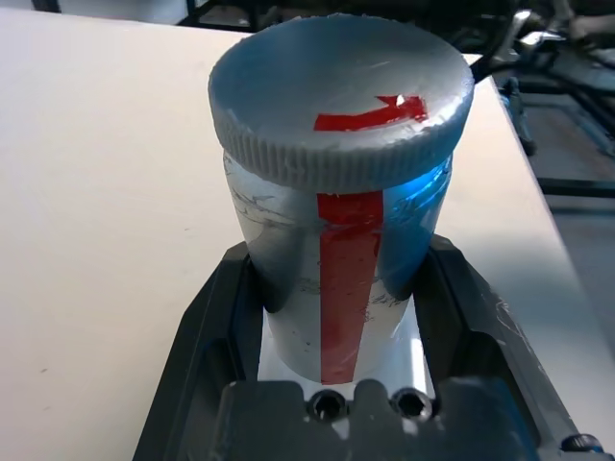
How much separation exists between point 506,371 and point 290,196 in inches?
2.01

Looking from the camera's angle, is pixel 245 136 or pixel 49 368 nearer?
pixel 245 136

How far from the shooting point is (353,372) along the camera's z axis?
0.123 m

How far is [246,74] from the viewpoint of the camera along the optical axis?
2.87 inches

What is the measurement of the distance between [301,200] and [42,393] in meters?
0.207

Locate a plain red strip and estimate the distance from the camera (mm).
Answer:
[348,289], 89 mm

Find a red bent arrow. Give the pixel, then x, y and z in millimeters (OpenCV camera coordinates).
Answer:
(370, 115), at (10, -20, 64)

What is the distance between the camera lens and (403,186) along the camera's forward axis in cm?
6.9

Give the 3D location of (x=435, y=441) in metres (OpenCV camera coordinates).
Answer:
(0.018, 0.030, 0.054)

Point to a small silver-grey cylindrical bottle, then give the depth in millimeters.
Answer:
(289,299), 97 millimeters

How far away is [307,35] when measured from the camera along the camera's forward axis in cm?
8.2

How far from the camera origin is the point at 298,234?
0.077 meters

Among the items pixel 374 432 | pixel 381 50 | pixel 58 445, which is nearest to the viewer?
pixel 374 432

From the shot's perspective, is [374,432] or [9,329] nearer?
[374,432]

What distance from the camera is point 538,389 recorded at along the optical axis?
6.5 centimetres

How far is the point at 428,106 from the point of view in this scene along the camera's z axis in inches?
2.57

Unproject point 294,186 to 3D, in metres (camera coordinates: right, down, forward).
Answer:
(-0.002, -0.008, 0.067)

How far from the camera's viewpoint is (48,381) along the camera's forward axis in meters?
0.201

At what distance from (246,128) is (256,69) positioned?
0.056 ft
